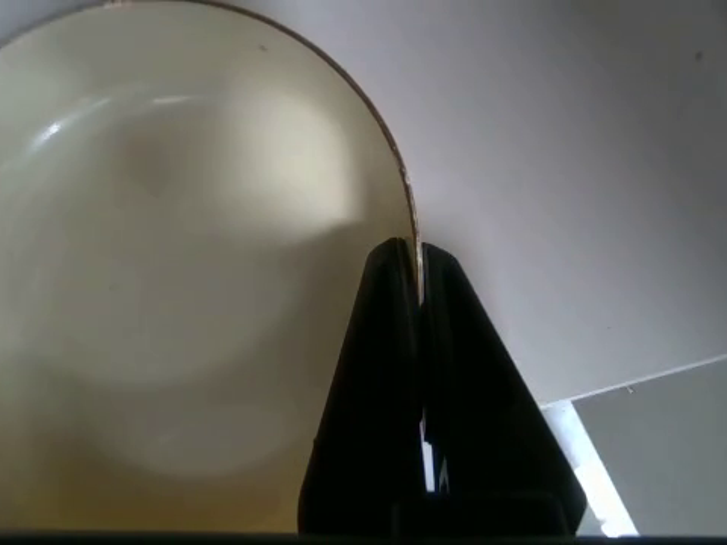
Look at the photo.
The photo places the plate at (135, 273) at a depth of 15.5 centimetres.
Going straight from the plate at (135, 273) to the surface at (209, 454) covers 6.1 centimetres.
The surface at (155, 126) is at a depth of 15.2 centimetres.
